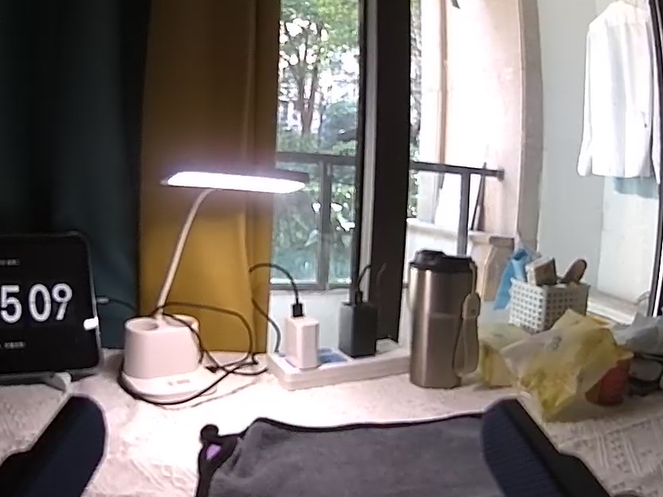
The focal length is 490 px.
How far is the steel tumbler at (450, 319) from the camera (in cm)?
61.1
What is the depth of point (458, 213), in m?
2.443
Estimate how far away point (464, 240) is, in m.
2.458
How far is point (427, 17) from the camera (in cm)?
281.7
